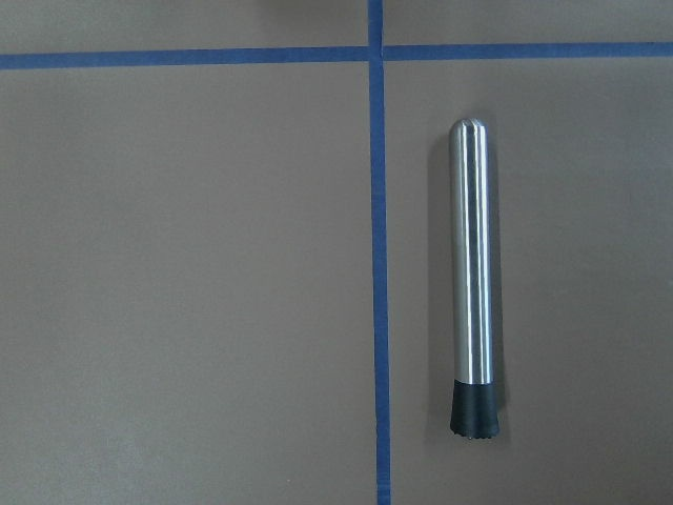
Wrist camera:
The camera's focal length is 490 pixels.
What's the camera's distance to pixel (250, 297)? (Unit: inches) 13.3
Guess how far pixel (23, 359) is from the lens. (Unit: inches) 13.3
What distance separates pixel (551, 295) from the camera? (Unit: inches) 13.4
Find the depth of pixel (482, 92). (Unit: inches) 13.0
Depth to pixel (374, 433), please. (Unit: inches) 13.6
